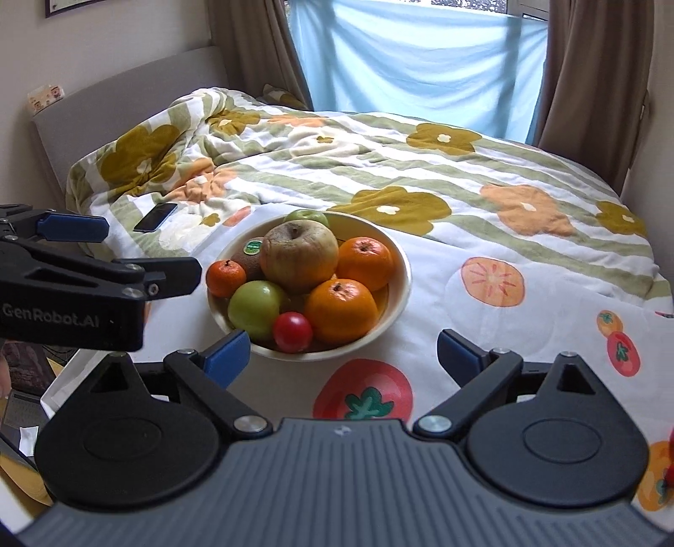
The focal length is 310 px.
Camera-to-mandarin at (x=226, y=277) range?
Answer: 10.7 inches.
Camera-to-small red tomato at (x=292, y=332) range?
Answer: 9.2 inches.
Camera-to-dark phone at (x=155, y=216) range?
Answer: 30.4 inches.
Camera-to-cream bowl at (x=402, y=269) range?
Answer: 11.9 inches.
Camera-to-cloth at (x=484, y=336) range?
Answer: 11.0 inches.
Camera-to-spot at (x=324, y=377) range?
Answer: 10.1 inches.
How far into the scene is the wrinkled brown apple at (x=299, y=256), counting from the camera?
Answer: 10.4 inches.
